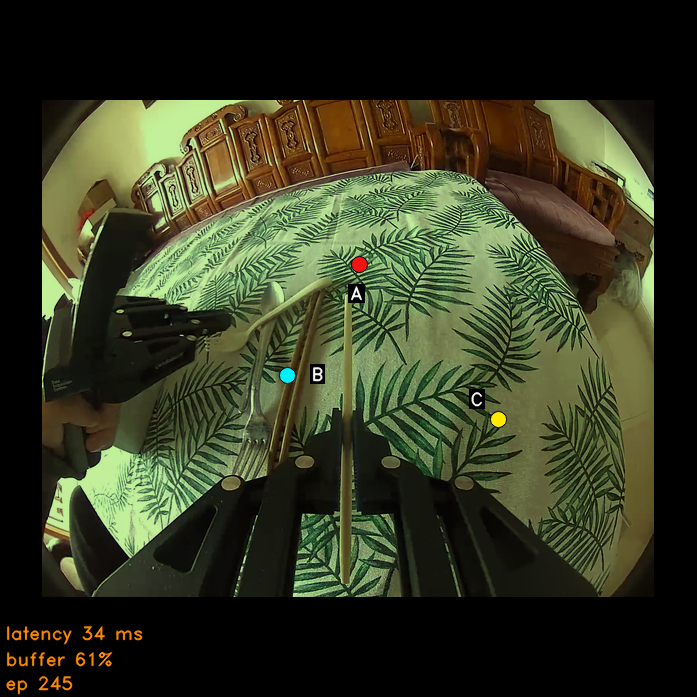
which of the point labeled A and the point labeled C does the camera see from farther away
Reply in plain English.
It's the point labeled A.
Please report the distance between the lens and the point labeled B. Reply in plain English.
Looks like 7.5 inches.
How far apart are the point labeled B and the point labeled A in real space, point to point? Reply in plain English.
roughly 5.9 inches
